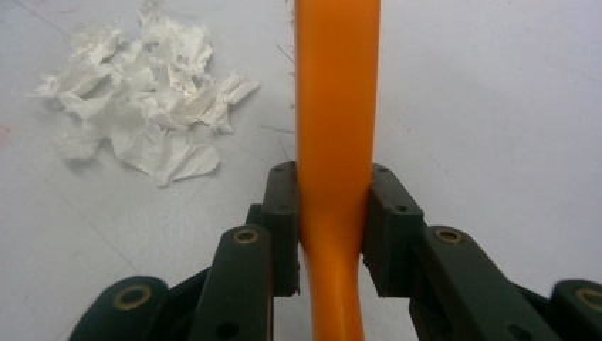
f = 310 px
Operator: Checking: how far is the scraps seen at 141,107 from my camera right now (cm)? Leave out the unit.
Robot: 22.5
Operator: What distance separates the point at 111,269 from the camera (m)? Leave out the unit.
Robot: 0.167
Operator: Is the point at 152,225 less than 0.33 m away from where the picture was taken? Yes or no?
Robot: Yes
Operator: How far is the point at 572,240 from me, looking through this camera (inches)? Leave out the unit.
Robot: 6.1
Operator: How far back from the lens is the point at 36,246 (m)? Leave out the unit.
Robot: 0.177
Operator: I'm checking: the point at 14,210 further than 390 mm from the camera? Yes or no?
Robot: No
